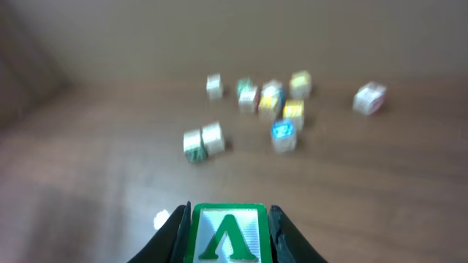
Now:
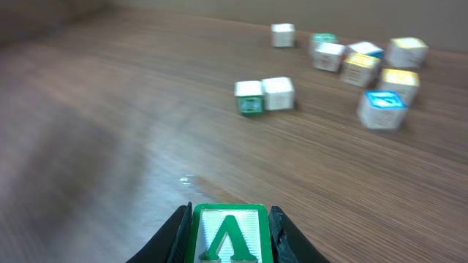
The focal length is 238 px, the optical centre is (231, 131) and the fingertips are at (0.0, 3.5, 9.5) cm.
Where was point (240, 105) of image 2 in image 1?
[188, 156]
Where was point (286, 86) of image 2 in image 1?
[218, 131]
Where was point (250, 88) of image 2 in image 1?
[194, 138]
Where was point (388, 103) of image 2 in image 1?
[283, 134]
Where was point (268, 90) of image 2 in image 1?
[206, 137]
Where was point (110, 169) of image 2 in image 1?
[98, 232]
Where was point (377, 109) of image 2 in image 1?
[277, 140]
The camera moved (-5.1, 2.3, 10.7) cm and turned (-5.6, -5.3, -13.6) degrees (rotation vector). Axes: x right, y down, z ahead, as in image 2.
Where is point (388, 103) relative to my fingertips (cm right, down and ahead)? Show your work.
Match in image 1: (283, 134)
Lens distortion: small
With the camera's turn undone = (283, 134) rotated by (5.6, 5.3, 13.6) degrees = (307, 126)
Parallax in x = 307 - 388 = -81 px
Pixels from centre = 307 - 231 = 76 px
Depth = (focal length * move right - pixels from centre * move ahead) / parallax = (238 * (-5.1) - 76 * 10.7) / (-81) = (-1213.8 - 813.2) / (-81) = -2027 / (-81) = 25.0 cm
Right of the camera ~ 16.7 cm
Down from the camera ~ -2.9 cm
Offset = (right, down, depth) - fingertips = (16.7, -2.9, 25.0) - (0.0, 3.5, 9.5) = (16.7, -6.4, 15.5) cm
Is that point where the fingertips would close? no
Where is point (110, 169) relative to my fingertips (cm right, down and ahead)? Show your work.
Match in image 1: (98, 232)
Lens distortion: small
With the camera's turn undone = (98, 232) rotated by (5.6, 5.3, 13.6) degrees = (113, 173)
Parallax in y = 173 - 169 = 4 px, too small to triangulate
Estimated depth ~ 26.5 cm
Right of the camera = (x - centre x) * depth / focal length = (110 - 231) * 26.5 / 238 = -13.5 cm
Down from the camera = (y - centre y) * depth / focal length = (169 - 131) * 26.5 / 238 = 4.2 cm
Offset = (right, down, depth) - fingertips = (-13.5, 4.2, 26.5) - (0.0, 3.5, 9.5) = (-13.5, 0.7, 17.0) cm
Is that point where the fingertips would close? no
